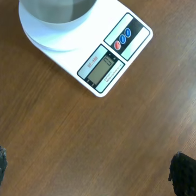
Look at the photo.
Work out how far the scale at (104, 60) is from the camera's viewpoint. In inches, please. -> 12.0 inches, roughly.
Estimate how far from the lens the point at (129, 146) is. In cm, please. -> Looks like 31.4 centimetres.
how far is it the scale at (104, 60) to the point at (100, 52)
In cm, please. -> 1.6 centimetres
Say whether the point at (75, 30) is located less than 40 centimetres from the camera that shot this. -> yes
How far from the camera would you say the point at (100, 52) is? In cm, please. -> Estimated at 30.5 centimetres.
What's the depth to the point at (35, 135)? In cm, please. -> About 31.1 centimetres.
